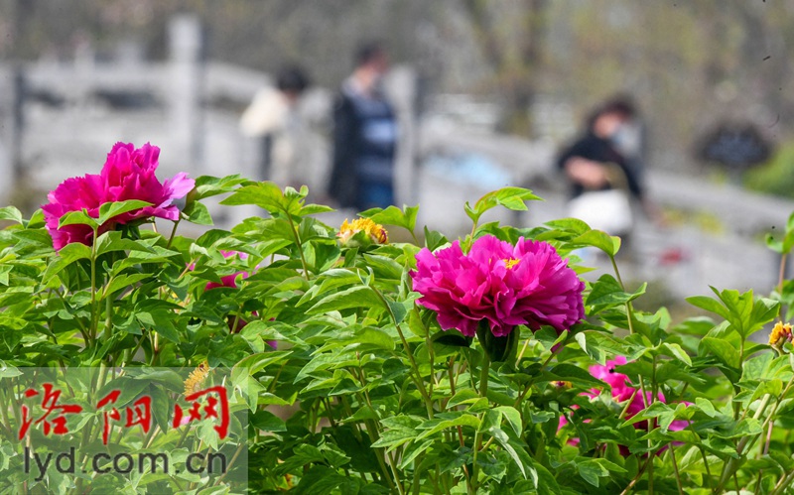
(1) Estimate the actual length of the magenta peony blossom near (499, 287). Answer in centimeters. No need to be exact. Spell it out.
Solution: Sixteen centimetres
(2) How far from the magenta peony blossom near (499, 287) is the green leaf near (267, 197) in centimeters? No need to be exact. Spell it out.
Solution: Thirty centimetres
